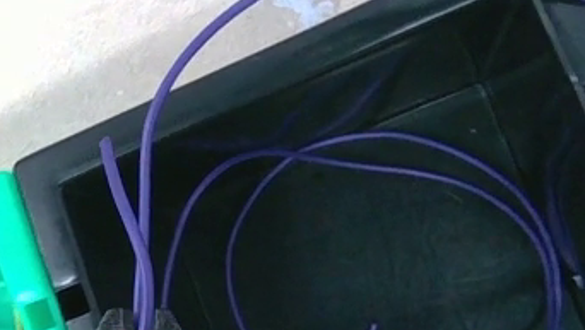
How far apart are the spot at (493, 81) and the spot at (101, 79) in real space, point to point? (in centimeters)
12.1 centimeters

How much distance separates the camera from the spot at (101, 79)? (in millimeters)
247 millimeters

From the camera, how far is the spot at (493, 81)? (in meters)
0.209 meters

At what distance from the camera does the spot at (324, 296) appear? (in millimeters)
224 millimeters

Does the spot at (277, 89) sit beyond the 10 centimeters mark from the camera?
yes

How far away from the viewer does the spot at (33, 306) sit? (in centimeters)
15.5 centimeters

